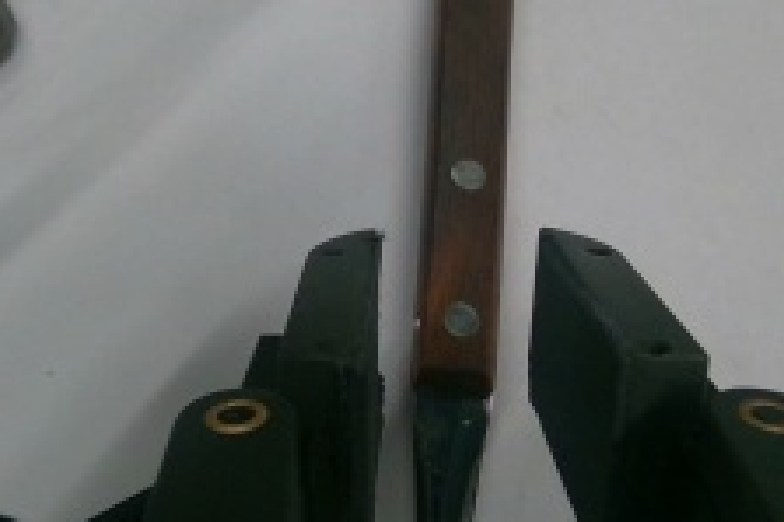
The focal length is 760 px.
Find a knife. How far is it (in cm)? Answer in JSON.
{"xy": [453, 376], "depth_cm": 11.9}
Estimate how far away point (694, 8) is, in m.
0.167
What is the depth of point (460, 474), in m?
0.115
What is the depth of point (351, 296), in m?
0.086
